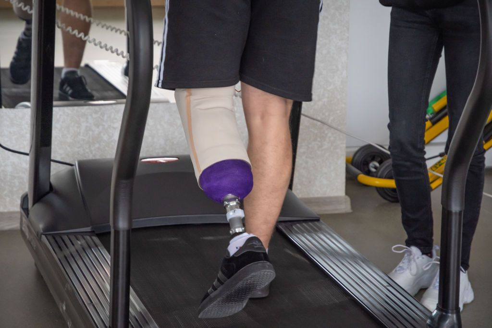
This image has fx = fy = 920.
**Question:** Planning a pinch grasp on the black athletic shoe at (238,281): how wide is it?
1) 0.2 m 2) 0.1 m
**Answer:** 2

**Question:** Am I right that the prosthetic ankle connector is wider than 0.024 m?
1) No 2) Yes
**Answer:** 2

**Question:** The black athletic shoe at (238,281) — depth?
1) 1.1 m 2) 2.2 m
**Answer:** 2

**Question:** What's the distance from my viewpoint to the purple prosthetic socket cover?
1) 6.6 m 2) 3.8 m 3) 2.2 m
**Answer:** 3

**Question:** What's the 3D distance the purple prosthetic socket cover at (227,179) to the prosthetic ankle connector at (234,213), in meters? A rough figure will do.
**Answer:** 0.1 m

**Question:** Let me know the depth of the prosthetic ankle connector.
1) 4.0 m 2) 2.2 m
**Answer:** 2

